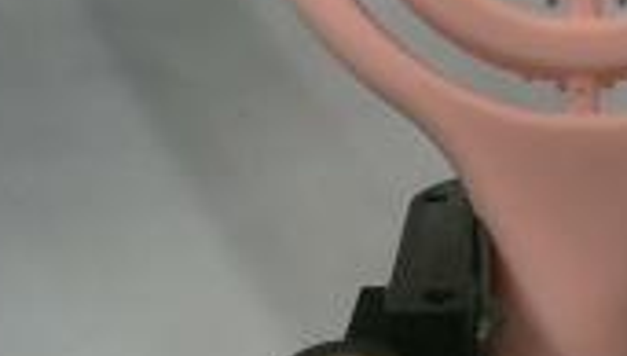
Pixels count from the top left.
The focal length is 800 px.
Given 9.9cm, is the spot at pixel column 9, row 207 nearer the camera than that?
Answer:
No.
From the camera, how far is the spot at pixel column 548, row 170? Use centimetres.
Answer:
That's 8.0cm.
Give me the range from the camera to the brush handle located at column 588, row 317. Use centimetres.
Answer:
8.0cm.
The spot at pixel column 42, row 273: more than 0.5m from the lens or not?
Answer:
No.
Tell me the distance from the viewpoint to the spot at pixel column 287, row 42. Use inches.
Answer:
Somewhere near 9.8in.
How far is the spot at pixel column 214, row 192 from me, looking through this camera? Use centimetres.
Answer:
About 22.4cm.
